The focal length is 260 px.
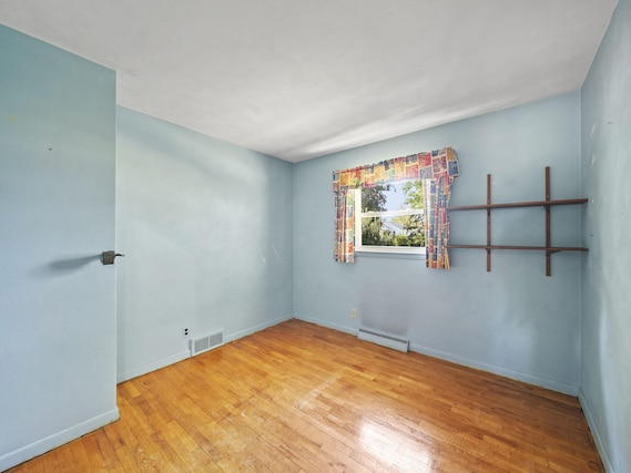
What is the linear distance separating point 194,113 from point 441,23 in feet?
6.69

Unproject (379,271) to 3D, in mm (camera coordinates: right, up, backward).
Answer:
(761, -426, -3114)

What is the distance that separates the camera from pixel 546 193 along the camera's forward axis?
214 cm

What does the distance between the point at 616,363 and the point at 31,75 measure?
3.57 m

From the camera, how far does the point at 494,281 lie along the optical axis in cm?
239

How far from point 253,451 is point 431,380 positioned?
5.20 feet

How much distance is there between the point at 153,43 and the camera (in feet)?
4.93

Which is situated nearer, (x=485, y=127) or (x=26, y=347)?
(x=26, y=347)

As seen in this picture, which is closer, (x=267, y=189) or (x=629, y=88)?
(x=629, y=88)

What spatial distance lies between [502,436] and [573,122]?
2351mm

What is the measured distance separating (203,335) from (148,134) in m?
2.11

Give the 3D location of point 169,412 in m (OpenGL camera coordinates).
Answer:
(-1.07, -1.28, -1.84)

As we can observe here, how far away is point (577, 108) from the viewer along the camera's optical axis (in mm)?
2058

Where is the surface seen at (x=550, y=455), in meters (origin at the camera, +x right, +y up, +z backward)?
(1.35, -1.26, -1.52)

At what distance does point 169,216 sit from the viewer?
8.30 ft

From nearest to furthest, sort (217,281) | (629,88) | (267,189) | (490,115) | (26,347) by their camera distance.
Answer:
(629,88) → (26,347) → (490,115) → (217,281) → (267,189)

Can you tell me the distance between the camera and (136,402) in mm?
1933

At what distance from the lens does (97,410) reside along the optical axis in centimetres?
168

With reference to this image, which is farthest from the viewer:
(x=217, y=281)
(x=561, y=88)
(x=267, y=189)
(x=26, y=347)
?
(x=267, y=189)

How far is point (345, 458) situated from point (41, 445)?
178cm

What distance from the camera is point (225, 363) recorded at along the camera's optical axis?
253cm

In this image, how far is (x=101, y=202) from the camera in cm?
170
